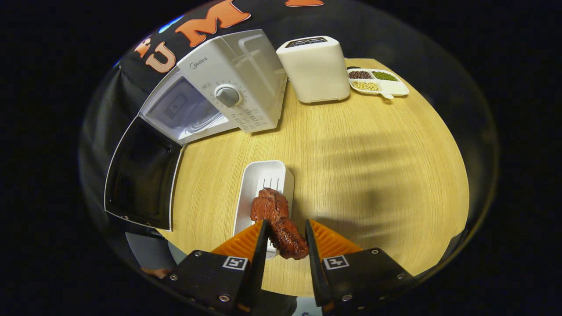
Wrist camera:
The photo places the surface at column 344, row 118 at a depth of 253 millimeters.
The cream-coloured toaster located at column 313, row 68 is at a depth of 197 millimeters.
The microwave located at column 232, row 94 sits 192 millimeters from the camera.
